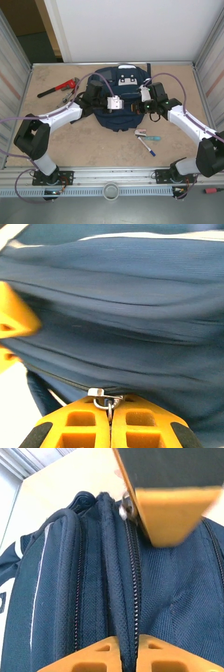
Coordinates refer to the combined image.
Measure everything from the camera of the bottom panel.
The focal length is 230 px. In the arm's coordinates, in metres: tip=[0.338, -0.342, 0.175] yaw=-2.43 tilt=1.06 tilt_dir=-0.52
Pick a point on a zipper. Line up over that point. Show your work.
Zipper: at (132, 571)
Where the gripper would land: (213, 671)
Offset right in the image ≈ 0.006 m (measured in the arm's xy plane; from this camera angle, the point appears left of the landing spot)
Offset up in the image ≈ 0.030 m
Image right, in the arm's axes = (cos(yaw), sin(yaw)) = (cos(-2.43), sin(-2.43)) = (-0.757, -0.653)
Image up, in the arm's axes = (-sin(yaw), cos(yaw)) = (0.653, -0.757)
Move = offset right × image right + offset up × image up = 0.006 × (-0.757, -0.653) + 0.030 × (0.653, -0.757) = (0.015, -0.027) m
New position = tip + move = (0.338, -0.342) + (0.015, -0.027) = (0.353, -0.369) m
Length of the move = √(0.015² + (-0.027)²) = 0.031 m
Lined up already (within 0.02 m)? 0.031 ≥ 0.02, so no
